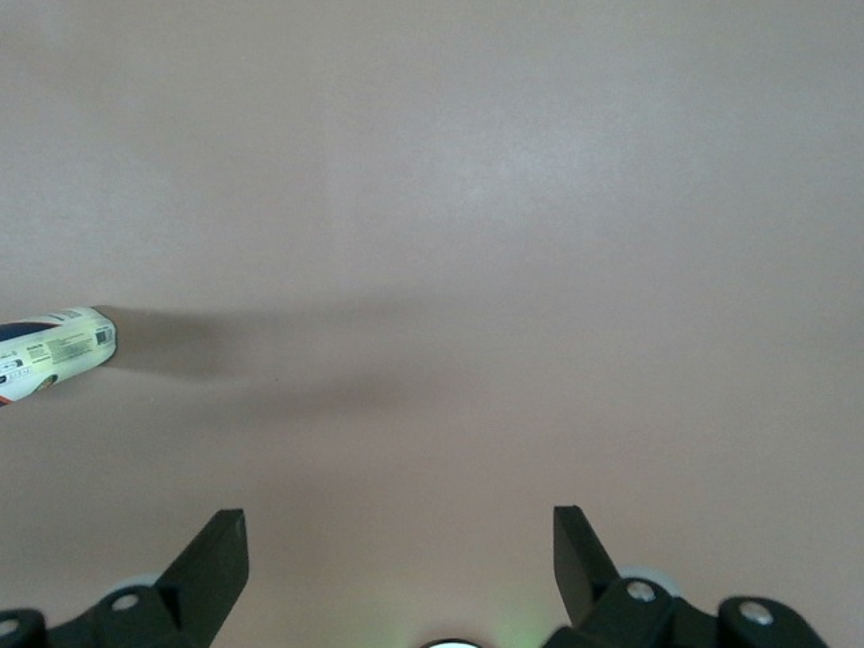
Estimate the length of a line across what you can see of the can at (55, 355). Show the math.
True size ≈ 7.7 cm
Endpoints: (45, 314), (61, 381)
Apparent size = sqrt((61 - 45)^2 + (381 - 314)^2) = 69 px
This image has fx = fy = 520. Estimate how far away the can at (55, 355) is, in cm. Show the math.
Depth = focal length * true size / apparent size = 520 * 7.7 / 69 = 58.0 cm
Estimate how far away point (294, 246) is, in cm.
60.5
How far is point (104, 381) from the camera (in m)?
0.639
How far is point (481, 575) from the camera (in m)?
0.693
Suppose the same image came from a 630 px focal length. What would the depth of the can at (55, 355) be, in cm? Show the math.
Depth = focal length * true size / apparent size = 630 * 7.7 / 69 = 70.3 cm
